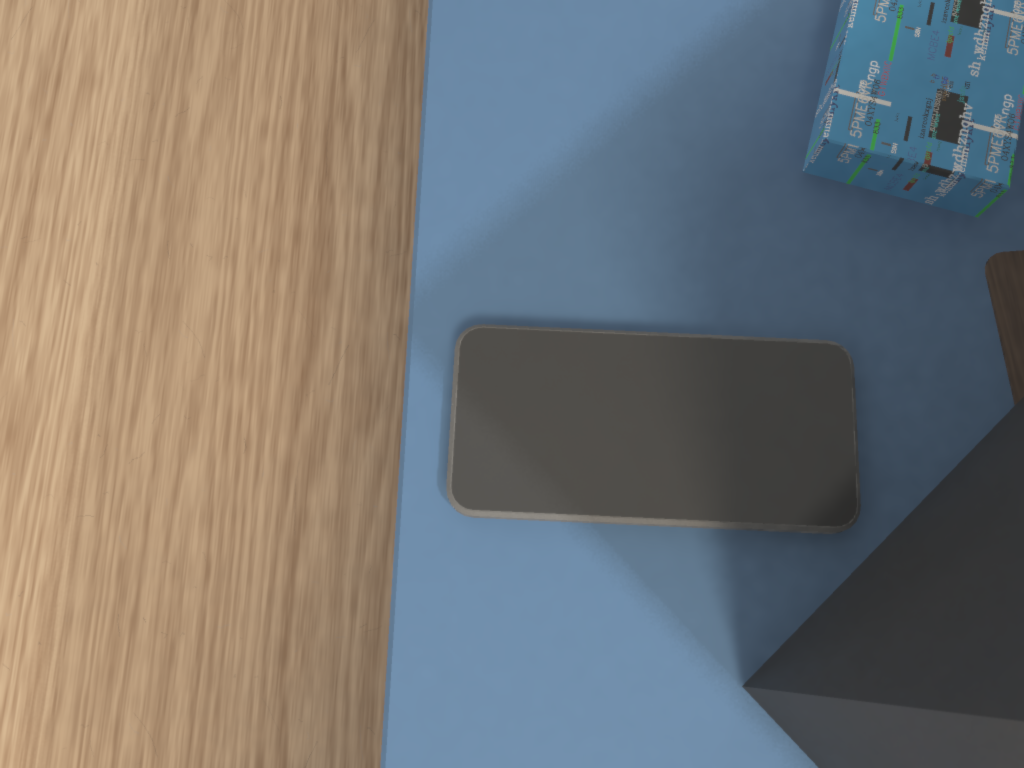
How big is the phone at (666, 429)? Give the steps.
Real span ~ 15.4 cm
Edges: (450, 419), (857, 438)
Apparent span = sqrt((857 - 450)**2 + (438 - 419)**2) = 407 px
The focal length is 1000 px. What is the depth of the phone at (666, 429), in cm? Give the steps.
Depth = focal length * real span / apparent span = 1000 * 15.4 / 407 = 37.8 cm
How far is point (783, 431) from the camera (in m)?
0.379
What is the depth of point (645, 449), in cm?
37.6
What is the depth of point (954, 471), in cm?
37.7
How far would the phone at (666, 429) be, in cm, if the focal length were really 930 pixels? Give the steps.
Depth = focal length * real span / apparent span = 930 * 15.4 / 407 = 35.2 cm
